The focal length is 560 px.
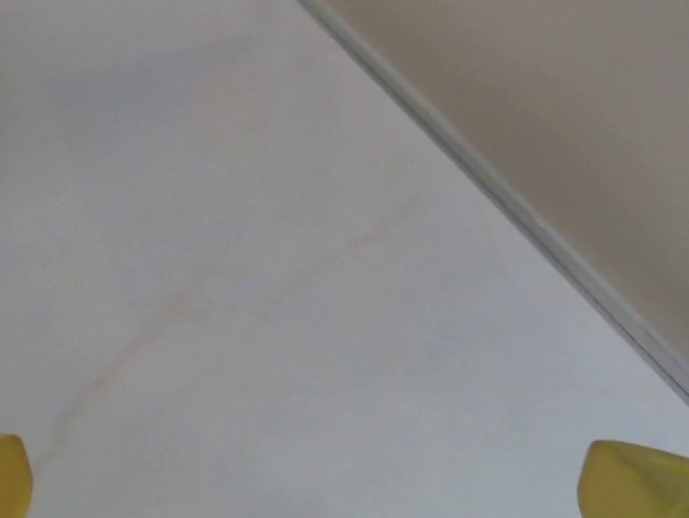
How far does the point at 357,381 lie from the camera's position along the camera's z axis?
26.8cm

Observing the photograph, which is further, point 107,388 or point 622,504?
point 107,388

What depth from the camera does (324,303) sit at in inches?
11.57

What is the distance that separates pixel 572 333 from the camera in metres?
0.297

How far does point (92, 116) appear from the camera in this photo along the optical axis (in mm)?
366

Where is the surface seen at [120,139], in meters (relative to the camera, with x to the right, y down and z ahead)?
(-0.146, -0.078, 0.355)

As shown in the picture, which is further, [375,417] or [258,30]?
[258,30]

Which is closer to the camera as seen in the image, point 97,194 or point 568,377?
point 568,377

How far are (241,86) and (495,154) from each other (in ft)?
0.622

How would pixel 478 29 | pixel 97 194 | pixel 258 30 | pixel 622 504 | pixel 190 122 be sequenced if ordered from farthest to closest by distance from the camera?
pixel 258 30 → pixel 478 29 → pixel 190 122 → pixel 97 194 → pixel 622 504

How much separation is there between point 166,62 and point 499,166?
0.256m

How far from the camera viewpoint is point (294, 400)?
25.9 cm

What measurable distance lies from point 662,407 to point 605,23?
8.19 inches

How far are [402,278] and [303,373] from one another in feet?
0.258

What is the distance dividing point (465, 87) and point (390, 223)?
0.543ft

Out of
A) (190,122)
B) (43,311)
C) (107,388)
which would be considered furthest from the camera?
(190,122)

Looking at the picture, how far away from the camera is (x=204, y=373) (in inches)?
10.34

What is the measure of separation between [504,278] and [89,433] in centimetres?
22.4

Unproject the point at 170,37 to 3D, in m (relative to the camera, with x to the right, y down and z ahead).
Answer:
(-0.137, -0.175, 0.434)

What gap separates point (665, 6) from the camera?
295 mm

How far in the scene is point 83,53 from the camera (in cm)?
40.9

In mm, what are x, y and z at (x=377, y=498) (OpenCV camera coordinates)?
(14, 101, 237)

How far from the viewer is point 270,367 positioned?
26.8 cm
